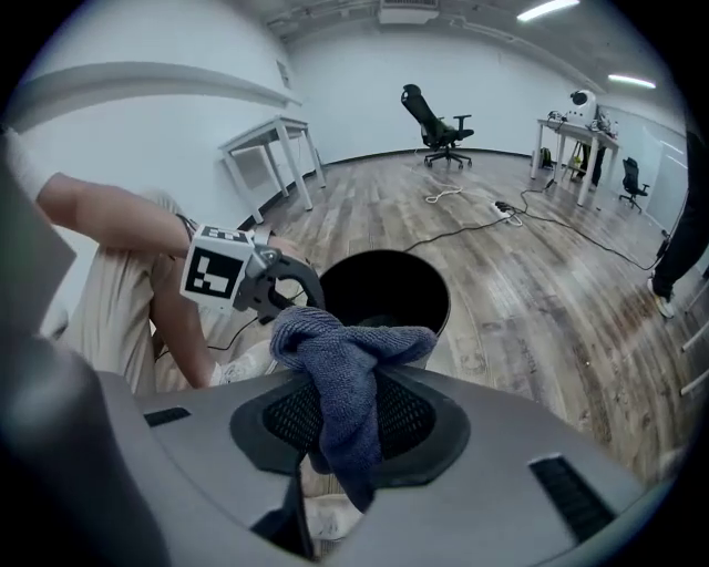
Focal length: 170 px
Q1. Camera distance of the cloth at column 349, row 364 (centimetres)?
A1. about 8.1 cm

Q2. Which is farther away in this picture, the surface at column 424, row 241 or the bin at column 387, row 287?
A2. the surface at column 424, row 241

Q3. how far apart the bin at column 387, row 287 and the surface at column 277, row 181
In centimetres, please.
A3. about 211.6 cm

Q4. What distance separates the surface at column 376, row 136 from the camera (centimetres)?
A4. about 252.3 cm

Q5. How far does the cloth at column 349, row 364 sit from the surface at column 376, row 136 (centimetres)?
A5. about 367.5 cm

